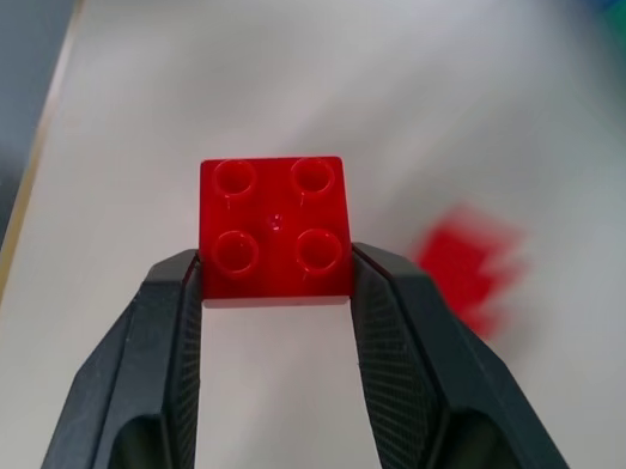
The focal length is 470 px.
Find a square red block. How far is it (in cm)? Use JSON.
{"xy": [275, 227], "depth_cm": 9.5}
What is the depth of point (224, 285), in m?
0.091
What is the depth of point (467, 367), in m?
0.061
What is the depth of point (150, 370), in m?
0.062
